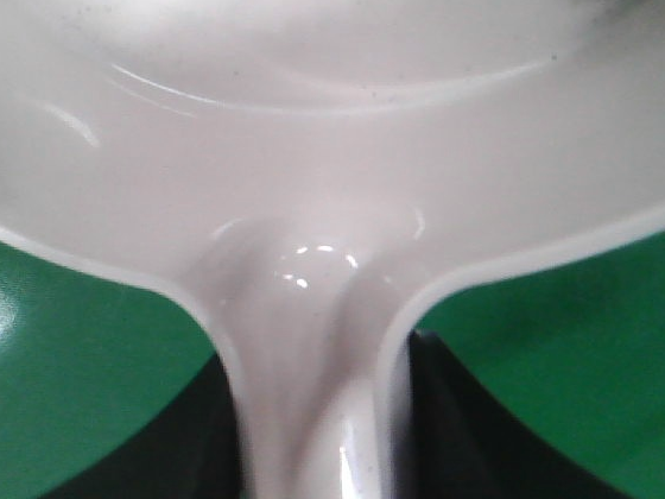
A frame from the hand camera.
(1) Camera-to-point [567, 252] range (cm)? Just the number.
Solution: 15.8
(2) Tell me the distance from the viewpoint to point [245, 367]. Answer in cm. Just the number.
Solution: 10.6
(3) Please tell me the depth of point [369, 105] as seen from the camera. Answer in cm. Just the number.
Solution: 13.9
